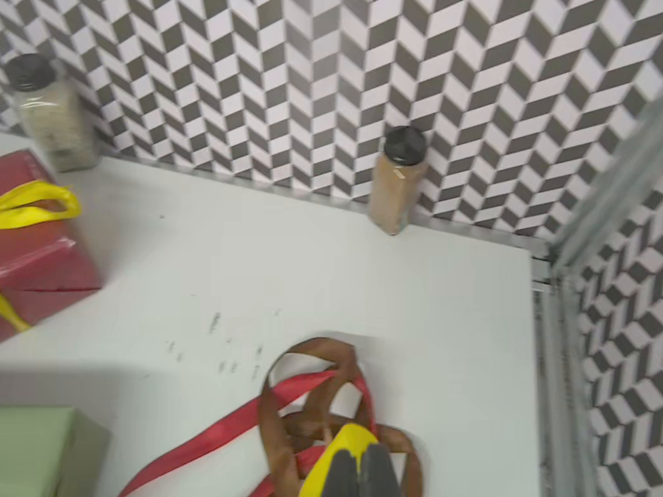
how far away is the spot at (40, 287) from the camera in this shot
391 mm
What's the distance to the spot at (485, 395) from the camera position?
414 mm
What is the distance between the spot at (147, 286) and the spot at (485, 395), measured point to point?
347 mm
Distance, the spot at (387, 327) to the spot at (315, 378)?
93 mm
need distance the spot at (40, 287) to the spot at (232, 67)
271 mm
